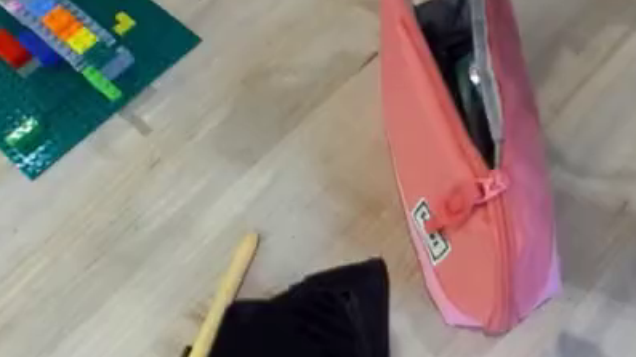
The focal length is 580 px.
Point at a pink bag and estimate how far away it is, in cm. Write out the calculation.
Pixel: (460, 104)
Edge pixels: (392, 161), (539, 135)
Size in the image = √((539 − 392)² + (161 − 135)²) = 149 px
Physical size ≈ 8.8 cm
Depth = focal length × physical size ÷ size in the image = 580 × 8.8 ÷ 149 = 34.3 cm
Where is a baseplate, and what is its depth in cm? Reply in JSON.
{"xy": [50, 98], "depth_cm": 43.0}
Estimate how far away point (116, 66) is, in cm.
38.5
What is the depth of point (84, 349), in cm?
36.4
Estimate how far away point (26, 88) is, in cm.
43.3
